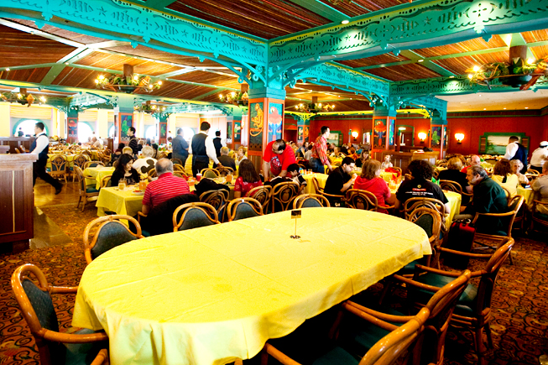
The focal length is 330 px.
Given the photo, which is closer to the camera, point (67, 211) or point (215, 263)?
point (215, 263)

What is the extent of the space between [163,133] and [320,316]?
2219 centimetres

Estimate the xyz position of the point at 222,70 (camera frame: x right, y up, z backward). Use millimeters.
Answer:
(-1433, 3143, -9134)

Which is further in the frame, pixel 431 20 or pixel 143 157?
pixel 143 157

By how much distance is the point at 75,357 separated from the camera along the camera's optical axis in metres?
1.63

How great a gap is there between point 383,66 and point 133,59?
6.46 metres

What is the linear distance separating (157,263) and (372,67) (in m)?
8.20

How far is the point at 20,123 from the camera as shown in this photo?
70.6 feet

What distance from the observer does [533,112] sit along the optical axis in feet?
49.3

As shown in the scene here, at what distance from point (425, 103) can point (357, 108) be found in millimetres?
5964

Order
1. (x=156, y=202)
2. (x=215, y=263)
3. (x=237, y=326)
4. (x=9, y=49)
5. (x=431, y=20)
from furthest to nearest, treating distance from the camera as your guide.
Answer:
(x=9, y=49)
(x=431, y=20)
(x=156, y=202)
(x=215, y=263)
(x=237, y=326)

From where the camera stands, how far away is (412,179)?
12.8 feet

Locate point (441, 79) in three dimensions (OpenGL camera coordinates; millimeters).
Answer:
(4974, 3074, -9482)

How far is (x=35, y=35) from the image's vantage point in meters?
6.31

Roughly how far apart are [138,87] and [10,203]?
461cm

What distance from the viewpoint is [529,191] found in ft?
17.7

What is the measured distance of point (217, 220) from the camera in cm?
318

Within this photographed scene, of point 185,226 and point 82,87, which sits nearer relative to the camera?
point 185,226

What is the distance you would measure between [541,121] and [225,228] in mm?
18008

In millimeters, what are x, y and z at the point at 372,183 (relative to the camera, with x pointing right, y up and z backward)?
(1301, -9, -4290)

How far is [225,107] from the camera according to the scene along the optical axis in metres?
18.4

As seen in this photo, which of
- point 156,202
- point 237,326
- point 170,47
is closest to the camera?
point 237,326

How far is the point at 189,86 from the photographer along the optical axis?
1242 cm
